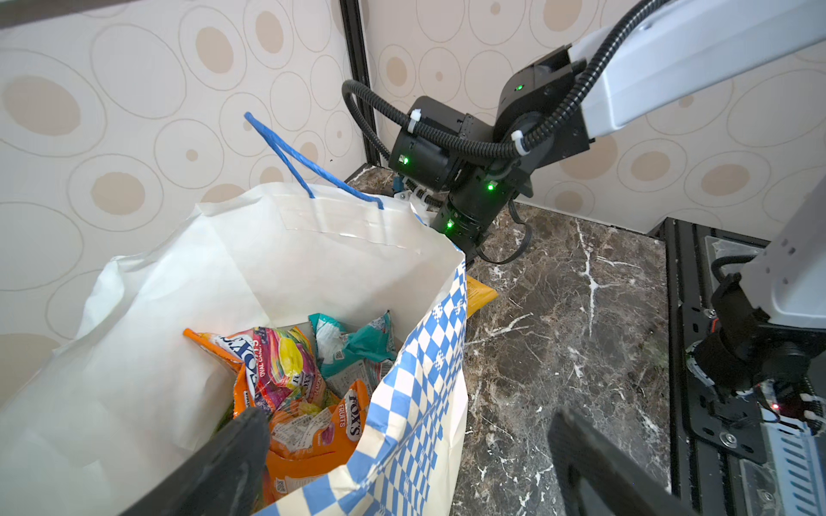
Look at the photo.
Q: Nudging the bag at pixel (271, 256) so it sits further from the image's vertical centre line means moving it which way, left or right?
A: Left.
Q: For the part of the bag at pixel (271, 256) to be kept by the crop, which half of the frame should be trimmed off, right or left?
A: Right.
